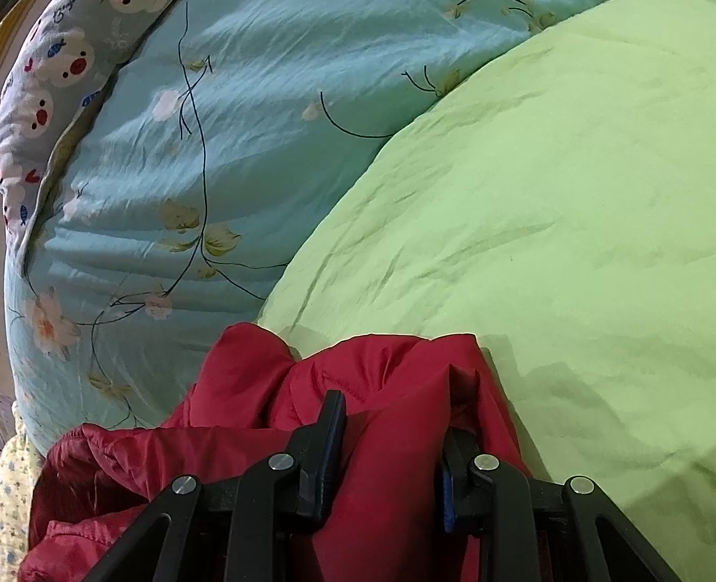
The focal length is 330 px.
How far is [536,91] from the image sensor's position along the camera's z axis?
16.7 centimetres

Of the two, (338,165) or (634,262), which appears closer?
(634,262)

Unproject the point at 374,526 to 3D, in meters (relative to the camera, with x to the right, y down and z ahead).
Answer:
(0.003, 0.055, 0.062)

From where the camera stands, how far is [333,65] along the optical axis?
0.21 meters

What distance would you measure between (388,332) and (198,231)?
0.633 ft

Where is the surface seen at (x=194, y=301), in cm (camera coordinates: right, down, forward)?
(-16.6, 0.8, 30.0)

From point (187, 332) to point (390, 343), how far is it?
25.8cm

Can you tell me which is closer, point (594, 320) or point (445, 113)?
point (594, 320)

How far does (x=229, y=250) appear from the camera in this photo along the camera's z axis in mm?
278

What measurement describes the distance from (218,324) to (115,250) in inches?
5.37

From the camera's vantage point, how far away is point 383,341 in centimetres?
16.0

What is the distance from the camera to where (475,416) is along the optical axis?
110 millimetres

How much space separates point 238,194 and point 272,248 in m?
0.06

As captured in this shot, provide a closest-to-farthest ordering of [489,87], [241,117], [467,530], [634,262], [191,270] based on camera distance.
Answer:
[467,530]
[634,262]
[489,87]
[241,117]
[191,270]

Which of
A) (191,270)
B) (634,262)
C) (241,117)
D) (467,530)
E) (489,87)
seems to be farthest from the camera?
(191,270)

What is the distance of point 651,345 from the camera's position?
0.08 meters

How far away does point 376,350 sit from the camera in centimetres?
15.9

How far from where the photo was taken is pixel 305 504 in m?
0.07

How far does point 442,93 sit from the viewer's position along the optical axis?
0.23m

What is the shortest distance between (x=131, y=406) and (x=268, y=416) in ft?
1.01

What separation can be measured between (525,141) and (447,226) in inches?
2.89

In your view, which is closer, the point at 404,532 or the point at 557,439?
the point at 404,532

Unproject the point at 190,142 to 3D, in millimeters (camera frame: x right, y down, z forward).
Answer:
(-140, -125, 225)
